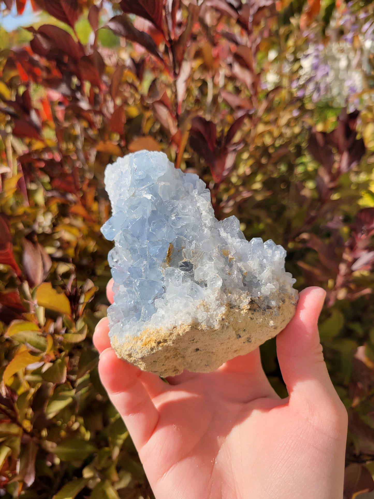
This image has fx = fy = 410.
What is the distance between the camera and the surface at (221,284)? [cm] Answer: ~23.5 cm
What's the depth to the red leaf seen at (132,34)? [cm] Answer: ~27.9 cm
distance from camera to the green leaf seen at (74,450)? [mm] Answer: ~309 mm
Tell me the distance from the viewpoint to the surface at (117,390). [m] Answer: ~0.281 m
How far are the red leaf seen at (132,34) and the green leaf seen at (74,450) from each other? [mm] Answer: ~300 mm
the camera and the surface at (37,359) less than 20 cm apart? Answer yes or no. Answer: no
